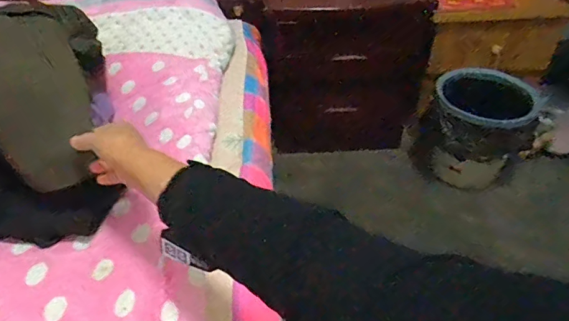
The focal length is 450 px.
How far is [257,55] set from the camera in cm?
115.1

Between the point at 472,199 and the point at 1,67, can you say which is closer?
the point at 1,67

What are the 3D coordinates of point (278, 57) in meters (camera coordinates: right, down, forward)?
(-0.019, -0.313, 1.338)

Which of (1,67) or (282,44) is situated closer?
(1,67)

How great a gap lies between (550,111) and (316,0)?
29.08 inches

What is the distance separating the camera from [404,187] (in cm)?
136.3

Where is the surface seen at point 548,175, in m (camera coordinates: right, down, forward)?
(0.725, 0.038, 1.298)

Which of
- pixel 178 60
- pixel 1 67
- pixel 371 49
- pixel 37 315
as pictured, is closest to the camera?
pixel 37 315

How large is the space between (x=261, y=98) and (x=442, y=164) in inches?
24.48

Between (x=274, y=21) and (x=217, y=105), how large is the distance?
469 mm

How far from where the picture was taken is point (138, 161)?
1.483 feet

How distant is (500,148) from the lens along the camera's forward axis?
1.234 m

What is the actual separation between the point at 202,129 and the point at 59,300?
36.5 centimetres

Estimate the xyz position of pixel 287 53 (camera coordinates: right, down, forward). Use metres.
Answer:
(0.009, -0.318, 1.316)

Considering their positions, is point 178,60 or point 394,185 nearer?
point 178,60

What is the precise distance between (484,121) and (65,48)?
1.014 meters

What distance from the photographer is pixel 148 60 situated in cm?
88.8

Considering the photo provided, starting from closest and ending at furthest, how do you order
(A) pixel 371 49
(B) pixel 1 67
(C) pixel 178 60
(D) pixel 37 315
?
(D) pixel 37 315, (B) pixel 1 67, (C) pixel 178 60, (A) pixel 371 49

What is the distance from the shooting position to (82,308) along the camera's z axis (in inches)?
20.96

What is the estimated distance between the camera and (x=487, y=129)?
1.204 metres

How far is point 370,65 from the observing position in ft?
4.097

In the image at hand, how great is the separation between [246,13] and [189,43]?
0.342 meters

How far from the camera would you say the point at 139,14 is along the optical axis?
101.8cm
